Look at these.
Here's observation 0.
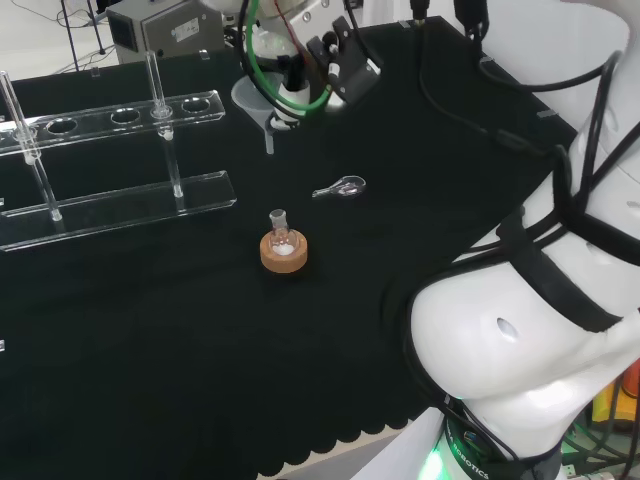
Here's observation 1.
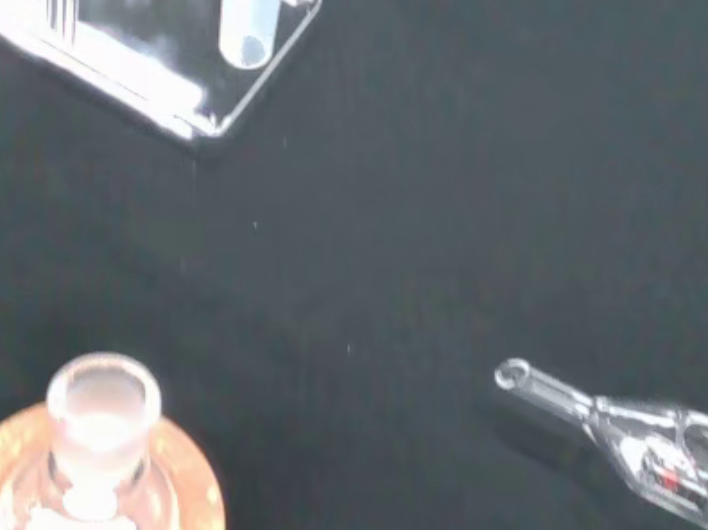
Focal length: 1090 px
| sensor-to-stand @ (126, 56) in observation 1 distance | 44 cm |
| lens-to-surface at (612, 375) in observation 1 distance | 42 cm |
